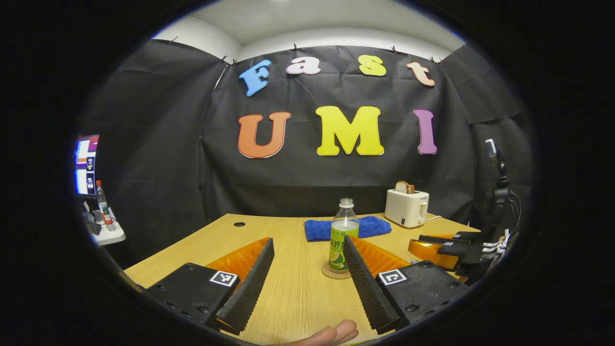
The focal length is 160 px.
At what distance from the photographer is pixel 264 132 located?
28.36 inches

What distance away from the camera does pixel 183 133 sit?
1.904 ft

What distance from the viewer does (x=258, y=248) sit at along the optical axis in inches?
4.71

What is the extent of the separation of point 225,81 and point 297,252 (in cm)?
117.7

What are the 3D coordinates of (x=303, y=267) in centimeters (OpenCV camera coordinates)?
(-0.9, 25.3, 30.3)

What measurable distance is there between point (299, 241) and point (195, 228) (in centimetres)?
60.5

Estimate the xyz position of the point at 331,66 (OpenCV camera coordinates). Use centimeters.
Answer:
(14.4, -73.1, 68.2)

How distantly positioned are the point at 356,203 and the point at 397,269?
2.156 ft

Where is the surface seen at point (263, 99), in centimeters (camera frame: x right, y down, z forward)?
(-24.8, -48.2, 73.6)

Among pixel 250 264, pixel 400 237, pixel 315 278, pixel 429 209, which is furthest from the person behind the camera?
pixel 429 209

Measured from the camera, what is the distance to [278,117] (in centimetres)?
72.1

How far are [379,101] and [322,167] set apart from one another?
51.7 centimetres

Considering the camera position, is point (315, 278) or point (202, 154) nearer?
point (315, 278)

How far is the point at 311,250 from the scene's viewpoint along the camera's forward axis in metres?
0.394

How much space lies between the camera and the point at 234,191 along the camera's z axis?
2.383 feet

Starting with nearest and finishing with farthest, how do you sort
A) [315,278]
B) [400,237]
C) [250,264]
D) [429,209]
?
[250,264], [315,278], [400,237], [429,209]

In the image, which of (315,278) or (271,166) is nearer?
(315,278)

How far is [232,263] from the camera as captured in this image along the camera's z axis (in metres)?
0.087

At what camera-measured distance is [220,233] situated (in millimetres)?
454

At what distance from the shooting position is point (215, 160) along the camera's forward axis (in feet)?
2.348

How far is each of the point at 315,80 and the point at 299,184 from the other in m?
0.644

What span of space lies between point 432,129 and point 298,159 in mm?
772

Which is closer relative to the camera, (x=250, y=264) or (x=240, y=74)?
(x=250, y=264)
